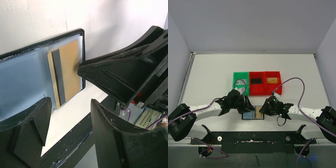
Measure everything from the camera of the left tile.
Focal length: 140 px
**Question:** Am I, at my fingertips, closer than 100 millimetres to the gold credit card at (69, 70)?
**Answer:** yes

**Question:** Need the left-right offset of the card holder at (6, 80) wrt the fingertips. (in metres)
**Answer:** 0.064 metres to the left

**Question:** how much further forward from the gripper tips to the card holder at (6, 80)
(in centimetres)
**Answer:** roughly 0.9 centimetres

